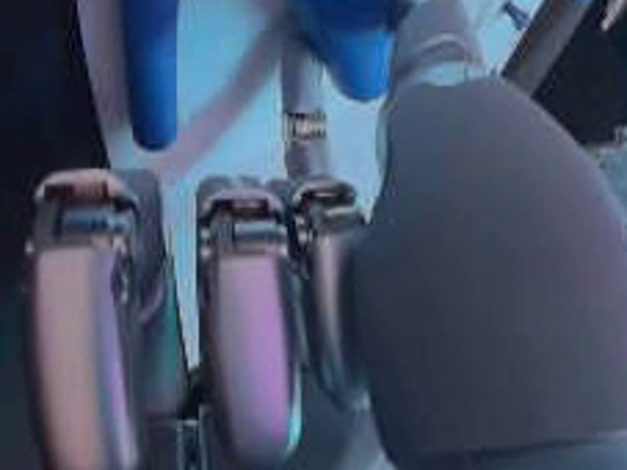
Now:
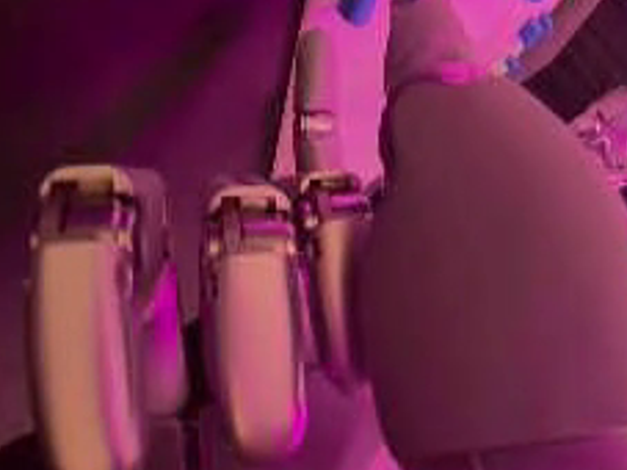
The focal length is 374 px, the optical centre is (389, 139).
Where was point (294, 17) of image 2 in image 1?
[91, 147]
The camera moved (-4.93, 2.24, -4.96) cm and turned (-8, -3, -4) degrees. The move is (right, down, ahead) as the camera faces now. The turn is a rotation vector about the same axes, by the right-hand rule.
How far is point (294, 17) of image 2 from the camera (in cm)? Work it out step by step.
Match in image 1: (91, 147)
Lens distortion: too large to triangulate
Depth: about 15.0 cm
